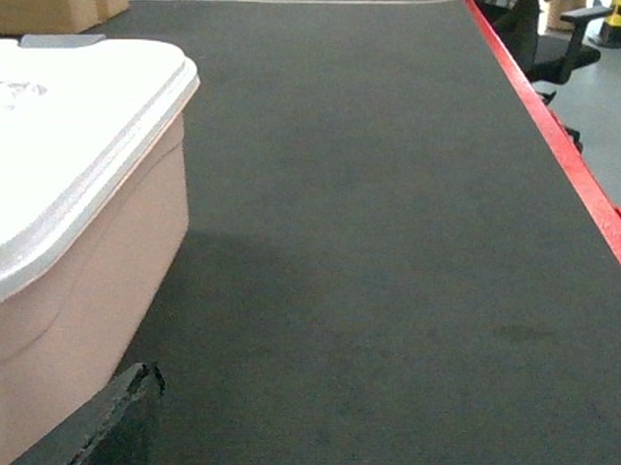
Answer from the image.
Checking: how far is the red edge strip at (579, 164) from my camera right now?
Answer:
It's roughly 685 mm from the lens.
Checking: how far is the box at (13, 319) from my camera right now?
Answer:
It's roughly 274 mm from the lens.
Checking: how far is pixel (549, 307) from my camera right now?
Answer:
It's roughly 461 mm from the lens.
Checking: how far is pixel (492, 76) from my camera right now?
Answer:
It's roughly 952 mm from the lens.
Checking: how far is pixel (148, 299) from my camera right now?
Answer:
It's roughly 452 mm from the lens.
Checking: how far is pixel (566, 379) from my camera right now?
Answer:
It's roughly 396 mm from the lens.
